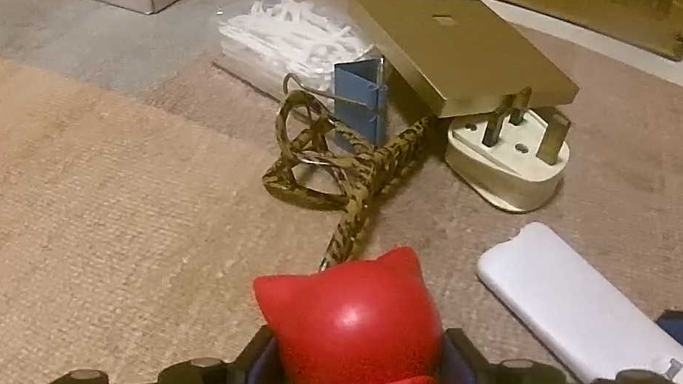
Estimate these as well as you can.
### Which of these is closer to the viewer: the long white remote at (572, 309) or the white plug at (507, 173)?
the long white remote

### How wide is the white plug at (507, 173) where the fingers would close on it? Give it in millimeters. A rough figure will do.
51 mm

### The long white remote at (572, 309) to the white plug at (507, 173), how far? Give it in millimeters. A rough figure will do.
61 mm

